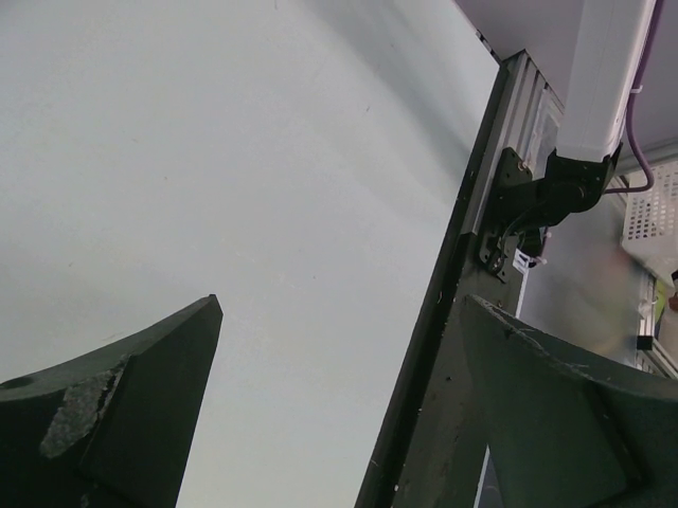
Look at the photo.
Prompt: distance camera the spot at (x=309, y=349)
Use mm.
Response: 369 millimetres

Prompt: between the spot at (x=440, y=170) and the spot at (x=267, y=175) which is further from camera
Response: the spot at (x=440, y=170)

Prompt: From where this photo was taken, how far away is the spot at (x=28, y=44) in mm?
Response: 277 millimetres

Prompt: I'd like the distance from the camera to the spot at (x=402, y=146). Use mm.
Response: 482 millimetres

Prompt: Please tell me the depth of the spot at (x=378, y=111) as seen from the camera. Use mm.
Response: 468 millimetres

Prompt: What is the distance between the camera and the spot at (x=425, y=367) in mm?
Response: 454 millimetres

